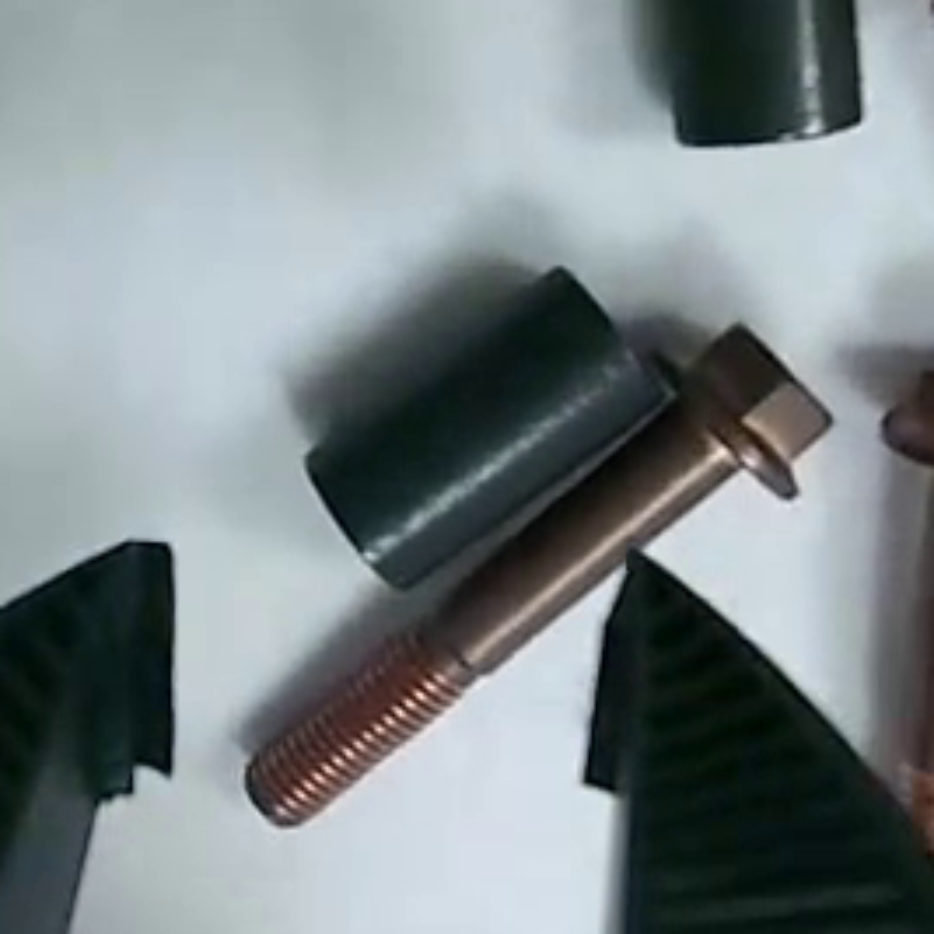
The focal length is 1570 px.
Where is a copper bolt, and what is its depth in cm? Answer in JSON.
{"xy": [743, 411], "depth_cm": 15.8}
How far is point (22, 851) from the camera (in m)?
0.101
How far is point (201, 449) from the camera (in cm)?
17.1
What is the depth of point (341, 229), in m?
0.166
